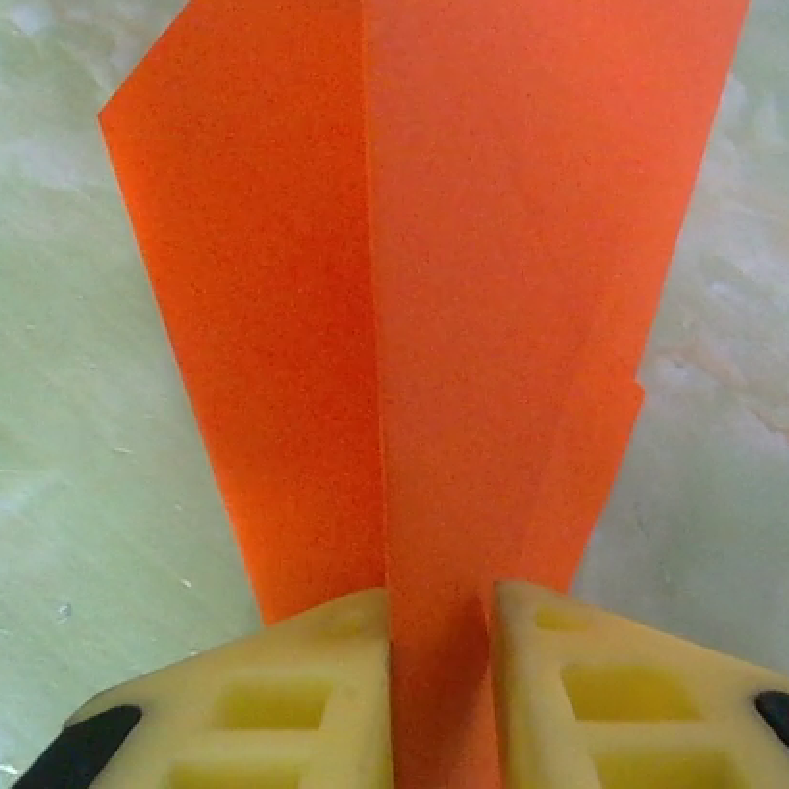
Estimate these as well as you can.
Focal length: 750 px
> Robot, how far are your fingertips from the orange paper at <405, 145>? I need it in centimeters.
The gap is 7.8 centimeters.
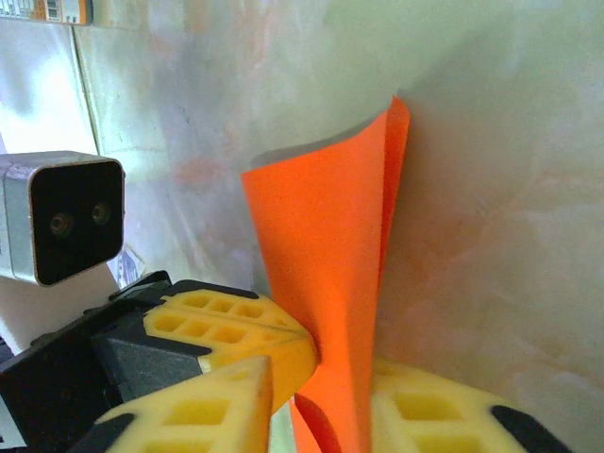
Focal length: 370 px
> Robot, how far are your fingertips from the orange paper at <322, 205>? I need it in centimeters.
The gap is 4.7 centimeters.
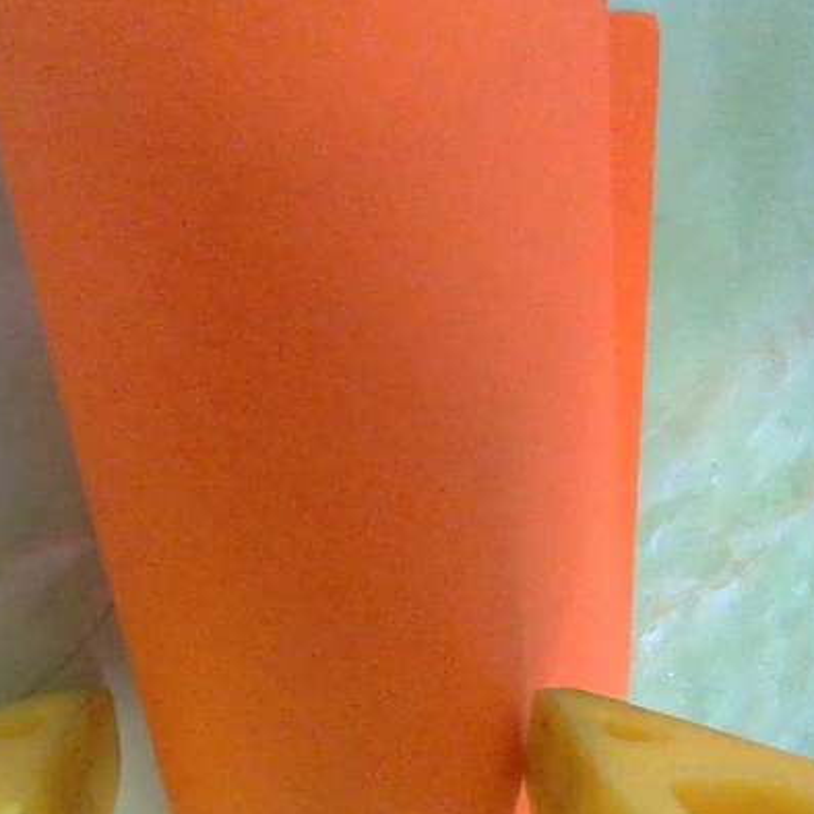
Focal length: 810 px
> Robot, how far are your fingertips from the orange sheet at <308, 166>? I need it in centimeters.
The gap is 5.7 centimeters.
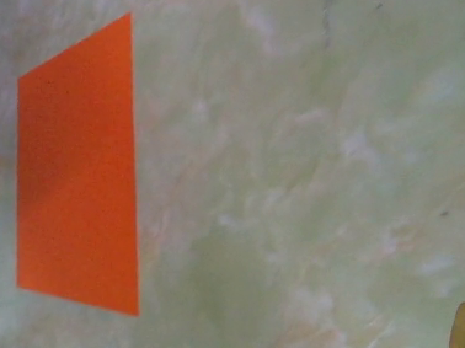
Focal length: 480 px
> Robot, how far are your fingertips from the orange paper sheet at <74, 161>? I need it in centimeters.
The gap is 29.3 centimeters.
